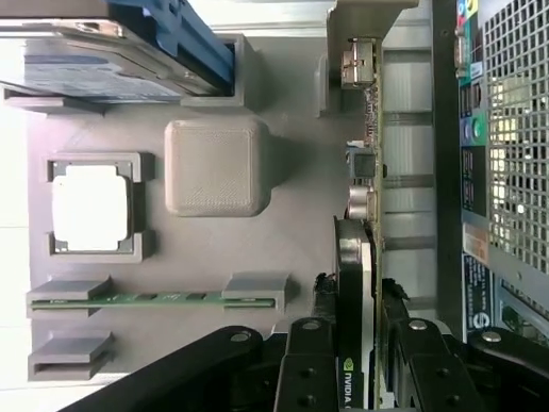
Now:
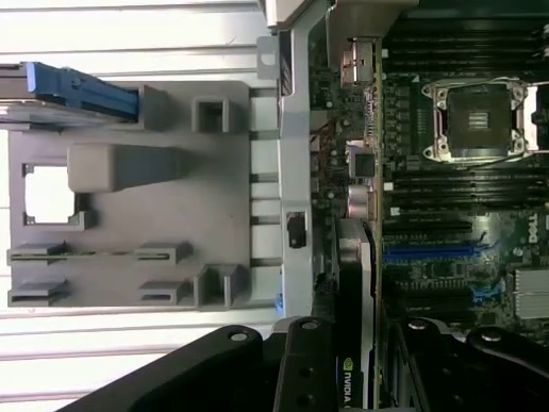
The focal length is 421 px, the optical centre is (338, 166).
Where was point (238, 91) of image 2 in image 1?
hidden
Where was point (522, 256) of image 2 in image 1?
out of view
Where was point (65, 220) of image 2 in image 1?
[113, 247]
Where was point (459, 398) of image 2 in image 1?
on the gripper
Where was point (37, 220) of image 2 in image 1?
[72, 247]
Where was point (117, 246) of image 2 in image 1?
[187, 284]
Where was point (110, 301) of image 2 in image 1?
hidden
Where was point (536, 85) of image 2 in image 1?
out of view
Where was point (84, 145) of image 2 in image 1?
[201, 119]
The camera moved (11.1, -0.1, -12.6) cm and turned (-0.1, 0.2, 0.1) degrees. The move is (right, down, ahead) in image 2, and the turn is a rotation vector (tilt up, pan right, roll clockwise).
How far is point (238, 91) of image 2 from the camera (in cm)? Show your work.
Match in image 1: hidden, so can't triangulate
Depth by eye: about 38.9 cm
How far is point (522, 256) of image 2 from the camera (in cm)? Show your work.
Match in image 1: out of view, so can't triangulate
Depth by eye: about 38.7 cm
